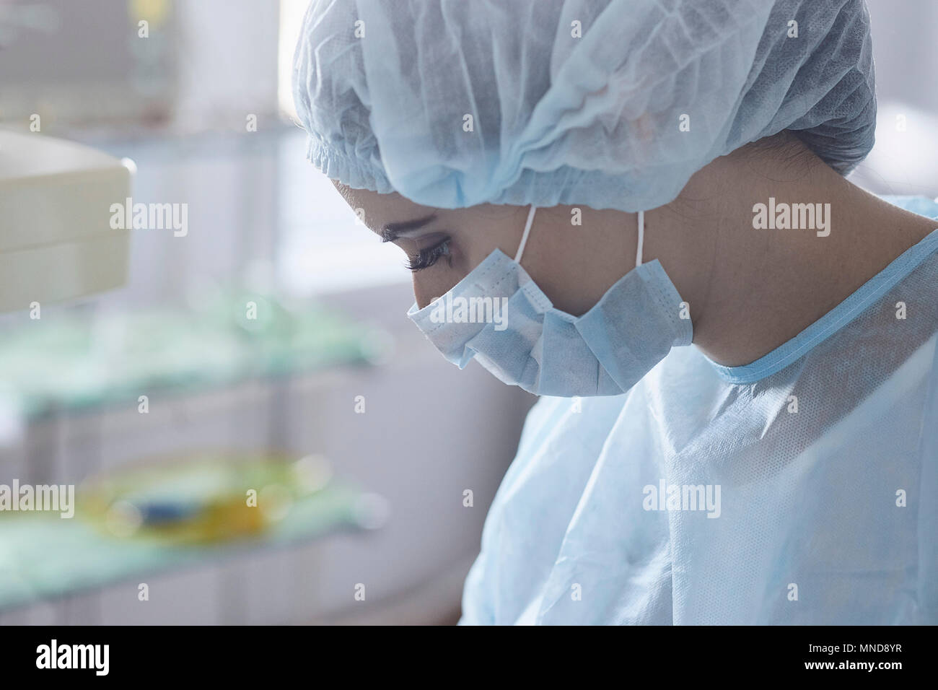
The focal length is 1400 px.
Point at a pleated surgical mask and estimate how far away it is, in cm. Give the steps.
Position in the image: (556, 335)
Endpoints: (407, 312), (691, 333)
Size in pixels = √((691 − 407)² + (333 − 312)²) = 285 px
Real size ≈ 12.8 cm
Distance from the camera = focal length × real size / size in pixels = 1400 × 12.8 / 285 = 62.9 cm
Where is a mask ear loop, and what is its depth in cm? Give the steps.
Position in the image: (525, 234)
Endpoints: (516, 263), (534, 206)
Size in pixels = √((534 − 516)² + (263 − 206)²) = 60 px
Real size ≈ 2.6 cm
Distance from the camera = focal length × real size / size in pixels = 1400 × 2.6 / 60 = 60.7 cm
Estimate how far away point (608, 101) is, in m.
0.554
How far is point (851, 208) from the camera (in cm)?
61.9
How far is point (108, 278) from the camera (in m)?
0.507
